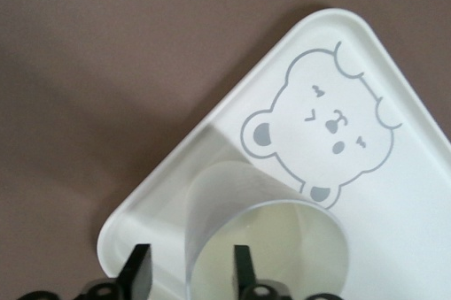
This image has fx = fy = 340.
The axial distance from the jaws to the tray @ x=325, y=116 is 67mm.
The lateral shift required before the jaws line up with the tray @ x=325, y=116 is 84mm to the right.
